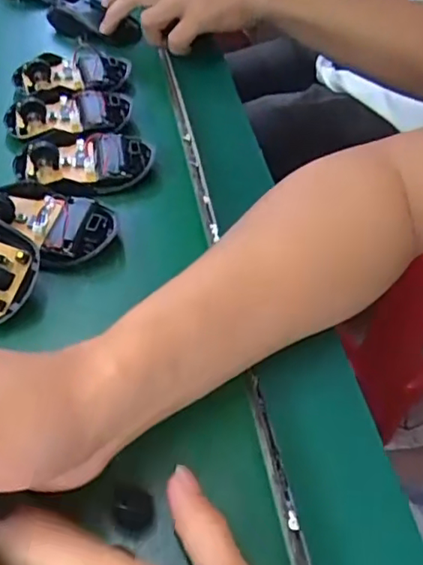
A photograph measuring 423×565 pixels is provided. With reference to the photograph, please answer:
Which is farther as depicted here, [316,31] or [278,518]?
[316,31]

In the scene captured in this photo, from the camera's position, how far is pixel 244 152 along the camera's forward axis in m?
0.45

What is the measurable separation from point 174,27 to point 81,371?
0.37 metres

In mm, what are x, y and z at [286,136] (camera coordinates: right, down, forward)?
(102, -200, 800)

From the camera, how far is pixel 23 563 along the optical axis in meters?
0.22

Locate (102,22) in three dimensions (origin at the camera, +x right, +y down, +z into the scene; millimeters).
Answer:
(-104, -248, 547)

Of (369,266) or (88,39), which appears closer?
(369,266)

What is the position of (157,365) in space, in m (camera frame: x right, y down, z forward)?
(-0.022, 0.034, 0.246)

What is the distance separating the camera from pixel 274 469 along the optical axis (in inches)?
11.36

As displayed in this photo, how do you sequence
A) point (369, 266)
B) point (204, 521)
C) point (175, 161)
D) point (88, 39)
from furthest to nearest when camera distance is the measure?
point (88, 39) > point (175, 161) > point (369, 266) > point (204, 521)

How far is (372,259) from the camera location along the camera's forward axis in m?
0.32

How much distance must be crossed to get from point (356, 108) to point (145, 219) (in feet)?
1.57

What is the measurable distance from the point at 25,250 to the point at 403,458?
0.96 m

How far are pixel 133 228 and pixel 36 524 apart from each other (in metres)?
0.20

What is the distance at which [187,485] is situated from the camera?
0.26 m

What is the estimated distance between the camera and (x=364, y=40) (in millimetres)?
506

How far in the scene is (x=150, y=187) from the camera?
41.5 cm

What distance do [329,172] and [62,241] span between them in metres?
0.16

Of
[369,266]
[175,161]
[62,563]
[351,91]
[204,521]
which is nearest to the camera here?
[62,563]

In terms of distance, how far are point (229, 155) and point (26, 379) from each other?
27.9 centimetres

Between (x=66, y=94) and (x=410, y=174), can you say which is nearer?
(x=410, y=174)

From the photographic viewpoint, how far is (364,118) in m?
0.78

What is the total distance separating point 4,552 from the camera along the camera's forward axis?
225 mm
